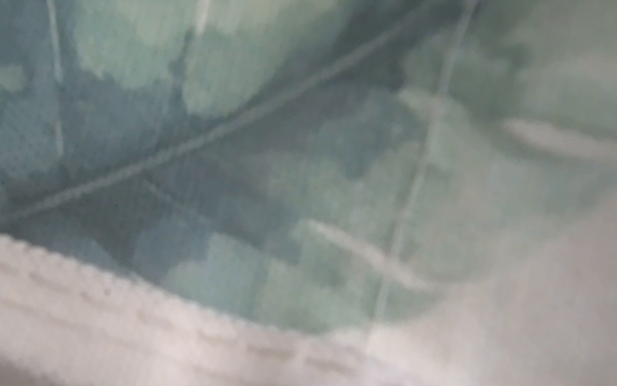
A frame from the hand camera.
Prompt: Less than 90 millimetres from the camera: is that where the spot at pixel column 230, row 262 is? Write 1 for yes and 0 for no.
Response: 1

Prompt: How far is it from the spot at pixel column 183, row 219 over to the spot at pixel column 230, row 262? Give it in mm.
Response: around 6 millimetres

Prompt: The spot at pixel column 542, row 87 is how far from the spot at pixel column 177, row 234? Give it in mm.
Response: around 35 millimetres

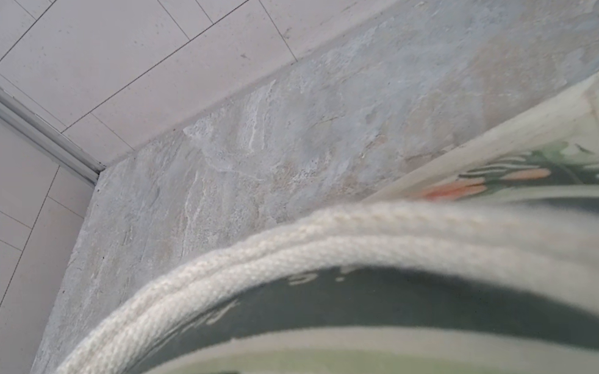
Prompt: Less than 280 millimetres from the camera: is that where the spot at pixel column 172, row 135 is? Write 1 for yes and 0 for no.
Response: 0

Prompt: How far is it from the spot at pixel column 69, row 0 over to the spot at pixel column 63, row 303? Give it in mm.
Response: around 360 millimetres

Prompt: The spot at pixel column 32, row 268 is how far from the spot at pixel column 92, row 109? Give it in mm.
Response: around 241 millimetres

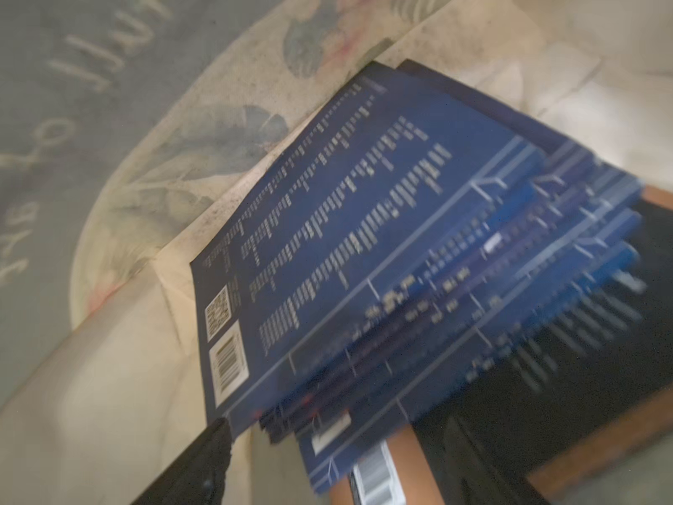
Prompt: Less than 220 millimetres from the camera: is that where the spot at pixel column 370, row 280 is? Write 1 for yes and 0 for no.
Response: 1

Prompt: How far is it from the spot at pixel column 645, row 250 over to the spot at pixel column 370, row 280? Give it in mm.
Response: around 107 millimetres

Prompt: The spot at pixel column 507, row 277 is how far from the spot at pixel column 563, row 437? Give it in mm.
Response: around 57 millimetres

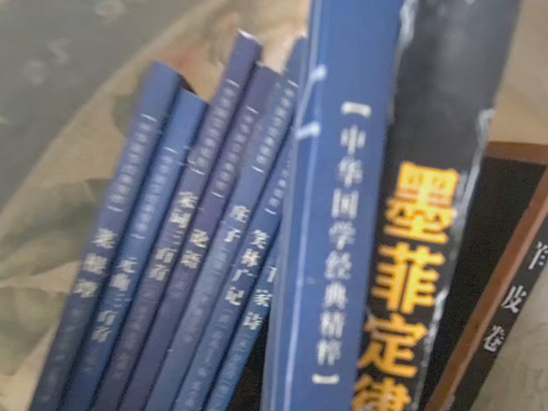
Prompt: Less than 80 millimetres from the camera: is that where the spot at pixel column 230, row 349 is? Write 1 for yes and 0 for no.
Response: 0

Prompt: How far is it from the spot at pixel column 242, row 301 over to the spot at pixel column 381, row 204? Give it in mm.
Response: around 106 millimetres

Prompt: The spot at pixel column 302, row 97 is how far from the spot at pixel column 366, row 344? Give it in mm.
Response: around 37 millimetres

